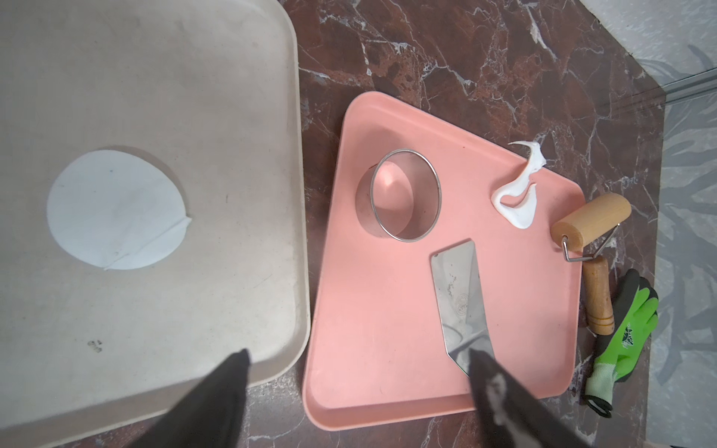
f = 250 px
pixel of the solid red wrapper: Not visible.
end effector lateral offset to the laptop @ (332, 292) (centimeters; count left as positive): Not found.
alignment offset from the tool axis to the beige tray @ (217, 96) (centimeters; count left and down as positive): [9.9, -8.3]
